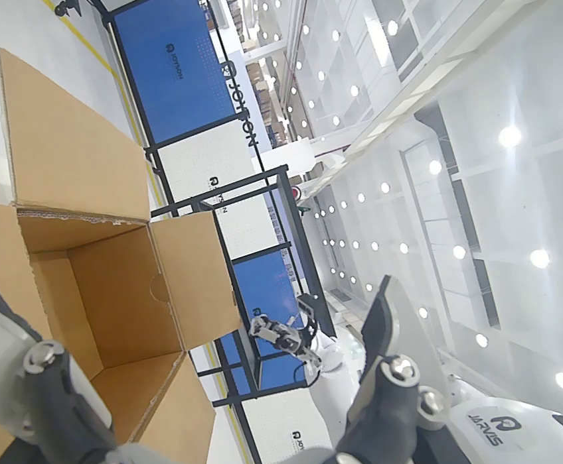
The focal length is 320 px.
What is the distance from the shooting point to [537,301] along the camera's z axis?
13.375 feet

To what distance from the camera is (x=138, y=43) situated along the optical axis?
10.775ft

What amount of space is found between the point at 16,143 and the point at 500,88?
4990 mm

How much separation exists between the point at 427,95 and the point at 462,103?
0.451 metres

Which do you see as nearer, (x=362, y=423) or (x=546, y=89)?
(x=362, y=423)

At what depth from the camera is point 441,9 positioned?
4186 millimetres

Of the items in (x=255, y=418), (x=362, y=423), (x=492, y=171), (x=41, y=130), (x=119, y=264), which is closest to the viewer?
(x=362, y=423)

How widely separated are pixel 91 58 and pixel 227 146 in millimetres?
1422

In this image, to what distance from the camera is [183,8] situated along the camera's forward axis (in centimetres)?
329.3

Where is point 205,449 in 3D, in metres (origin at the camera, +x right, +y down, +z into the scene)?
(-0.102, 0.301, 0.399)

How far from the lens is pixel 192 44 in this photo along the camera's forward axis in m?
3.304

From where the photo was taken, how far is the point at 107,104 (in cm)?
260.7

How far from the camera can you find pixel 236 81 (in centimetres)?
333.5

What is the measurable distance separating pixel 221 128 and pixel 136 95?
100.2 cm

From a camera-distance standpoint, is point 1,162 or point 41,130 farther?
point 1,162

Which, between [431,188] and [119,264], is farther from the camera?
[431,188]

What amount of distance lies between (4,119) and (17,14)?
2241mm

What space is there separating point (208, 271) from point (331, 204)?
6.603 meters

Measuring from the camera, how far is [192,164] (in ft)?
10.739

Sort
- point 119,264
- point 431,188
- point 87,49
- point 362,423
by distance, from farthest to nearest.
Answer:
point 431,188, point 87,49, point 119,264, point 362,423

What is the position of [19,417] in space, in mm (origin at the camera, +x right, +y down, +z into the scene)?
(-69, 49, 68)

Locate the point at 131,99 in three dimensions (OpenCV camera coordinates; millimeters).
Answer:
(-1586, -1428, 3299)

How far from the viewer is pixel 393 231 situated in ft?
20.158
